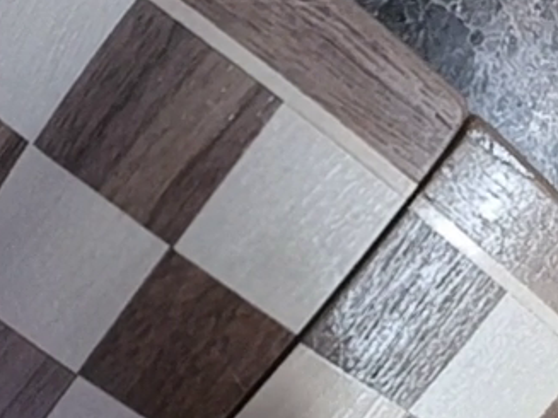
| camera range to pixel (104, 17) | 89 mm |
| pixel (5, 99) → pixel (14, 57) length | 7 mm |
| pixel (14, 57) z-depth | 88 mm |
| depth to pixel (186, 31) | 91 mm |
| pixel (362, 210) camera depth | 100 mm |
